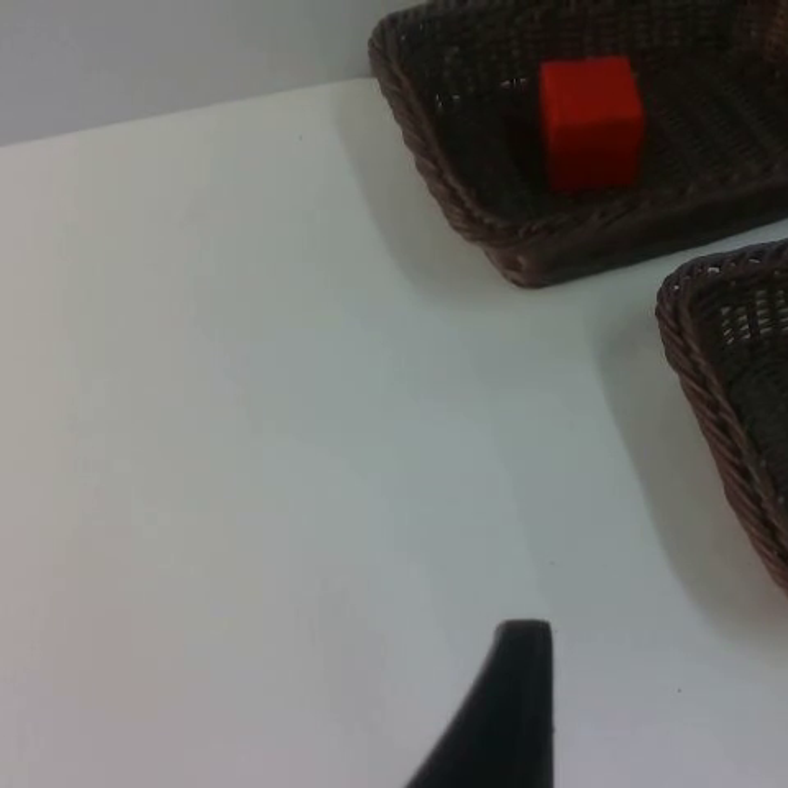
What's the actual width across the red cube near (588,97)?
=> Roughly 5.2 centimetres.
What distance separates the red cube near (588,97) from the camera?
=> Roughly 53.7 centimetres.
